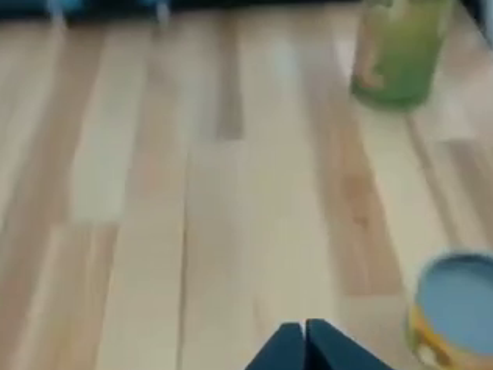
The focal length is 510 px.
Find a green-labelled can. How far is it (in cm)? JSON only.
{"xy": [407, 5], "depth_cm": 33.9}
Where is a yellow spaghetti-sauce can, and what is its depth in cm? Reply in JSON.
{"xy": [476, 322], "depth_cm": 25.0}
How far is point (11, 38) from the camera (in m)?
0.499
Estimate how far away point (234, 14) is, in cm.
51.2
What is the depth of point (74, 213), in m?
0.345
